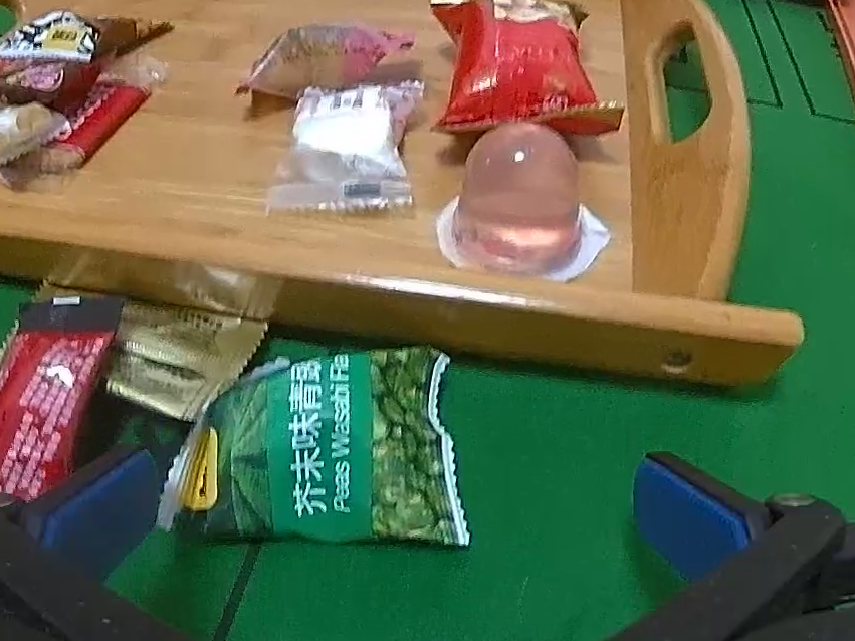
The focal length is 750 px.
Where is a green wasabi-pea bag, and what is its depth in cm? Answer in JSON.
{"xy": [338, 446], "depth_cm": 16.2}
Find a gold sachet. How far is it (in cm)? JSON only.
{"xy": [182, 359], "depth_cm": 19.2}
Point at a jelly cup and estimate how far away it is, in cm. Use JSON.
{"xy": [519, 209], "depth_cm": 20.4}
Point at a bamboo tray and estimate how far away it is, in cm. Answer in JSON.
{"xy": [312, 290], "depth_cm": 19.2}
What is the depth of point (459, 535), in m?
0.159
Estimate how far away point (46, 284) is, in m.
0.217
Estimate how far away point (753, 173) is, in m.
0.263
